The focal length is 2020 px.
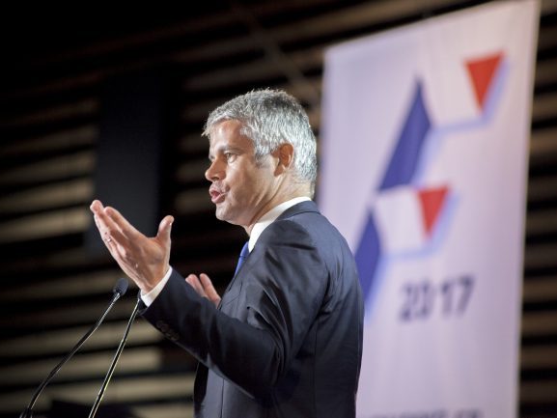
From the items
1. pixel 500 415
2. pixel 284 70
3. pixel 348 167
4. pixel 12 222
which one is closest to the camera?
pixel 500 415

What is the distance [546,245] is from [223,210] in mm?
5592

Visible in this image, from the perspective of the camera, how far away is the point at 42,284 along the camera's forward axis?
1492 centimetres

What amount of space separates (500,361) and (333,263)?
13.5 feet

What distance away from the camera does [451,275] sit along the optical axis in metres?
9.28

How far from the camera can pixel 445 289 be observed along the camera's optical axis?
30.4 ft

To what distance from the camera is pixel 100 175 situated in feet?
45.9

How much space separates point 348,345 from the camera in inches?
186

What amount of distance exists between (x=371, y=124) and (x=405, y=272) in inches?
42.0

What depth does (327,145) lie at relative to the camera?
35.0ft

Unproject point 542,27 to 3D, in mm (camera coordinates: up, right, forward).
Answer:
(996, 1446, 11110)

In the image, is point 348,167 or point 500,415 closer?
point 500,415

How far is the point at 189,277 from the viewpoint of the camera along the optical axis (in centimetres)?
585

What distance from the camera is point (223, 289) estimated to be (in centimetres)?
1322

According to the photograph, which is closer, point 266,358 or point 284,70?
point 266,358

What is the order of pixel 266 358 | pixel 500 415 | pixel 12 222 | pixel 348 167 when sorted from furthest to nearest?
pixel 12 222
pixel 348 167
pixel 500 415
pixel 266 358

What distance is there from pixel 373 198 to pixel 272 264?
566 cm

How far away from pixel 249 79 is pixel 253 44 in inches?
9.9

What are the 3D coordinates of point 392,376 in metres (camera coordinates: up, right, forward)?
(-0.77, 0.53, 9.39)

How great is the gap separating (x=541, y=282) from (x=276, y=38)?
3581mm

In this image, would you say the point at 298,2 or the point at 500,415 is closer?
the point at 500,415

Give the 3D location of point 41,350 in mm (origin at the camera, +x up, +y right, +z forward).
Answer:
(-1030, -1723, 14670)

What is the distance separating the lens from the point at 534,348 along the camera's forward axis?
10.7 metres
